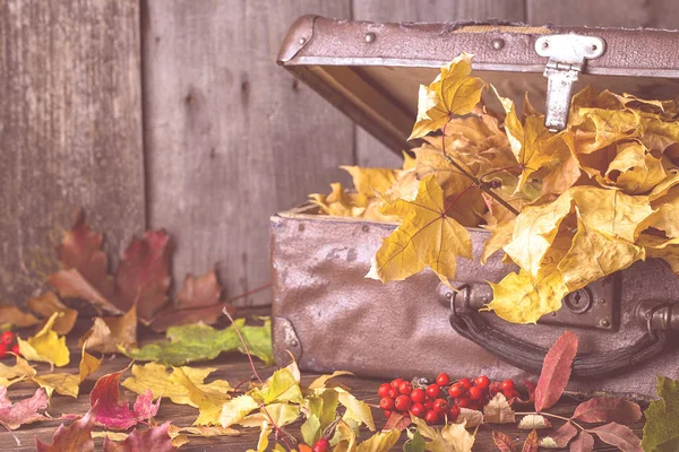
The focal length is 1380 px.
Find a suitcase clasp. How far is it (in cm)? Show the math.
Pixel: (565, 71)
Endpoints: (550, 130), (574, 34)
Size in pixels = sqrt((574 - 550)^2 + (130 - 34)^2) = 99 px
Physical size ≈ 6.1 cm
Distance from the camera = focal length * physical size / size in pixels = 1380 * 6.1 / 99 = 85.0 cm
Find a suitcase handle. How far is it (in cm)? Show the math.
Pixel: (536, 354)
Endpoints: (450, 324), (659, 354)
Size in pixels = sqrt((659 - 450)^2 + (354 - 324)^2) = 211 px
Physical size ≈ 13.5 cm
Distance from the camera = focal length * physical size / size in pixels = 1380 * 13.5 / 211 = 88.3 cm
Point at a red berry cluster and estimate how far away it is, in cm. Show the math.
Pixel: (438, 397)
Endpoints: (379, 401), (515, 391)
Size in pixels = sqrt((515 - 379)^2 + (401 - 391)^2) = 136 px
Physical size ≈ 8.6 cm
Distance from the camera = focal length * physical size / size in pixels = 1380 * 8.6 / 136 = 87.3 cm
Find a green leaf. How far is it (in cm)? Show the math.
Pixel: (206, 344)
Endpoints: (122, 351), (271, 337)
Size in pixels = sqrt((271 - 122)^2 + (351 - 337)^2) = 150 px
Physical size ≈ 11.3 cm
Distance from the camera = focal length * physical size / size in pixels = 1380 * 11.3 / 150 = 104.0 cm
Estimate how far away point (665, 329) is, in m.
0.85
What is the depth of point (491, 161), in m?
0.89
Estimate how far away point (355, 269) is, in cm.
93.7
